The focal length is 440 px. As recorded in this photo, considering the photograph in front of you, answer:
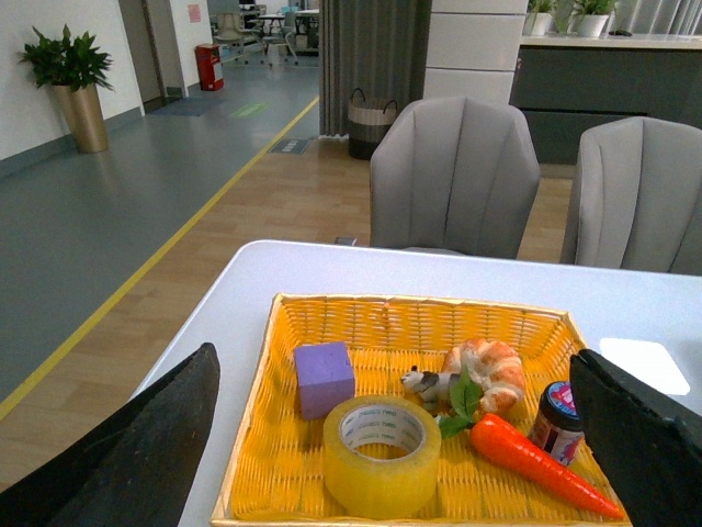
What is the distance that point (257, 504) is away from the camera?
38.4cm

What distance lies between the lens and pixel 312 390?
45.6 cm

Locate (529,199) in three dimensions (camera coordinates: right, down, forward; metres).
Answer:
(0.408, -0.159, 0.995)

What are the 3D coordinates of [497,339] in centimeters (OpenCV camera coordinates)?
(19.7, 9.5, 58.4)

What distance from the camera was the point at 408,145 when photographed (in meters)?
1.04

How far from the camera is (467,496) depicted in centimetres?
41.5

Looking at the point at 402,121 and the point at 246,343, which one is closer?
the point at 246,343

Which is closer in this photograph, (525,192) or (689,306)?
(689,306)

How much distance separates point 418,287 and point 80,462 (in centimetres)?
70.6

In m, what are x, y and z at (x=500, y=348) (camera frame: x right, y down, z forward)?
(0.179, 0.095, 0.519)

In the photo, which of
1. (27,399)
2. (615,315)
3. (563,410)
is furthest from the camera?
(27,399)

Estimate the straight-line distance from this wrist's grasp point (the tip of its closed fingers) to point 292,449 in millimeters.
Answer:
397

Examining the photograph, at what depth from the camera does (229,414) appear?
1.659ft

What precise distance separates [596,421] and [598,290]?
76.7cm

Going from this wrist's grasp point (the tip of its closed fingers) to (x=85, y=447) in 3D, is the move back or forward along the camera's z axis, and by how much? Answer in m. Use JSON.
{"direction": "back", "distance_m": 0.035}

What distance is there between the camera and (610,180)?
3.181 ft

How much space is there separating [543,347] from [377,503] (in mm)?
326

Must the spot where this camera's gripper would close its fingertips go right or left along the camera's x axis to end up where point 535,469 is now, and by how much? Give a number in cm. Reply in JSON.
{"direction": "right", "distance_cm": 17.0}

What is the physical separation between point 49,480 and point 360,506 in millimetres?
362

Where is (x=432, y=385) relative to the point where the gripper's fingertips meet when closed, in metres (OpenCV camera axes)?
(0.085, 0.111, 0.395)

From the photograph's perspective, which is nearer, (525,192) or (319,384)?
(319,384)

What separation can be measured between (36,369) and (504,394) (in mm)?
1657

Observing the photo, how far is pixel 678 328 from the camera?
0.66 meters

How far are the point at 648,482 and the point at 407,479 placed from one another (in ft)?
1.05

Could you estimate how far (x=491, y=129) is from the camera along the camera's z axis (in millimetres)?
1003

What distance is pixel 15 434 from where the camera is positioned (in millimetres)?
1332

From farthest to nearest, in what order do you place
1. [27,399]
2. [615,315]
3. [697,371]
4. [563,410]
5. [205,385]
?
[27,399] → [615,315] → [697,371] → [563,410] → [205,385]
